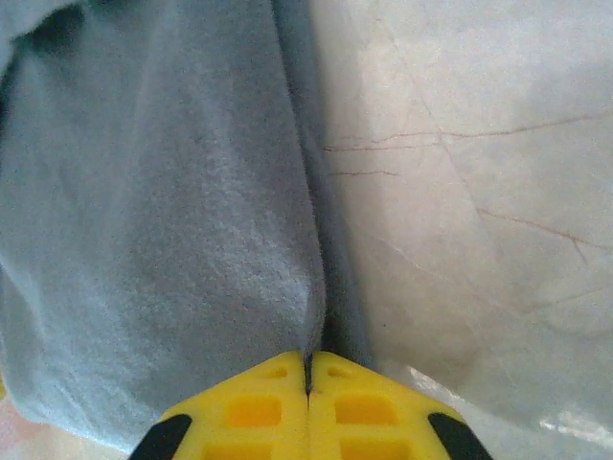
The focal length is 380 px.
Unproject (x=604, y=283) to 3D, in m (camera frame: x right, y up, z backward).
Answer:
(0.056, -0.010, -0.069)

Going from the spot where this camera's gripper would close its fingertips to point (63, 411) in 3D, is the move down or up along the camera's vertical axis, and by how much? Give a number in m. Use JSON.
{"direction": "down", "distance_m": 0.050}

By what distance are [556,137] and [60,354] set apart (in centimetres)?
20.1

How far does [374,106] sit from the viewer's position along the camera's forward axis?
0.086 m

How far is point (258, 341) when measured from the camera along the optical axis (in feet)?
0.366

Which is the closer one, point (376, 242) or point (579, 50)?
point (579, 50)

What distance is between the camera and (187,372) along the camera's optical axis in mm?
129

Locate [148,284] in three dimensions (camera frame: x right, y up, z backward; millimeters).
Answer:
(-53, -18, -131)

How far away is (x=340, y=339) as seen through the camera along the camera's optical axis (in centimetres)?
10.0

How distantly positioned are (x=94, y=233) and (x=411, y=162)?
12.7 cm

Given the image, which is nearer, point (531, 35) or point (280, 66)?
point (531, 35)

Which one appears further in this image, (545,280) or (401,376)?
(401,376)

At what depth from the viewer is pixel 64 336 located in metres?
0.167

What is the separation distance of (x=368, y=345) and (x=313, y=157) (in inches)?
2.03

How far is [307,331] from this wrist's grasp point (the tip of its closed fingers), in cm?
1.1

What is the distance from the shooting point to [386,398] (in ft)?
0.228

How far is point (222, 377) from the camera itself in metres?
0.121

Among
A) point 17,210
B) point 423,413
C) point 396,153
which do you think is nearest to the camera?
point 423,413

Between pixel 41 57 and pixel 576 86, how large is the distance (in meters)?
0.181

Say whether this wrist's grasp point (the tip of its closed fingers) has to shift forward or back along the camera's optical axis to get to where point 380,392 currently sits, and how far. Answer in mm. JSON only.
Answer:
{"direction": "back", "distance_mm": 22}

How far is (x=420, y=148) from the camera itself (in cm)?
8.2

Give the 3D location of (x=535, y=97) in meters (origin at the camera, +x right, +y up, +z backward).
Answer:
(0.043, 0.025, -0.068)

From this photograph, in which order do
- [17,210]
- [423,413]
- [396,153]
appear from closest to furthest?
[423,413] < [396,153] < [17,210]

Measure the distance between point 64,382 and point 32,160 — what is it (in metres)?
0.103

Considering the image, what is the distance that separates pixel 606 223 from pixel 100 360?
0.171 m

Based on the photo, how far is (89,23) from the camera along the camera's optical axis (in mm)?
133

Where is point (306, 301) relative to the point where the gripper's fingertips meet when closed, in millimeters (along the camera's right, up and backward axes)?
(0, 16, -7)
